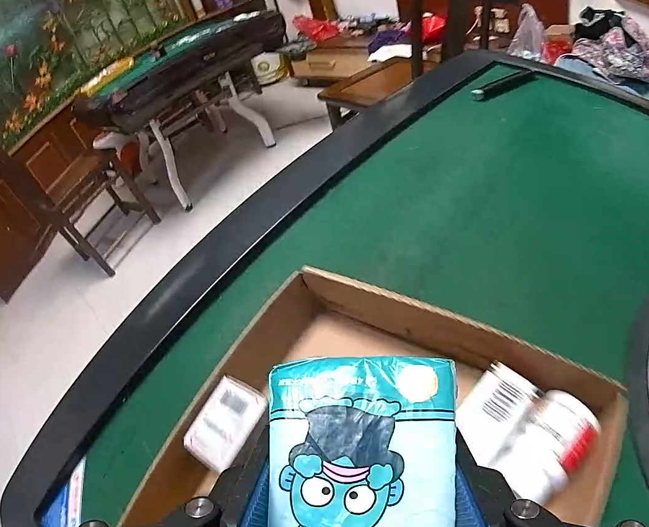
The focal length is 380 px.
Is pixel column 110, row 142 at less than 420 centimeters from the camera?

yes

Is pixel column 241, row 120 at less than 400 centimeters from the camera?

yes

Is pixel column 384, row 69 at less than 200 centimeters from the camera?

yes

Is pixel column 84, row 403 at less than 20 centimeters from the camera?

no

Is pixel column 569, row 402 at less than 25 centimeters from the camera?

yes

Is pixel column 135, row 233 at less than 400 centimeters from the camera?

yes

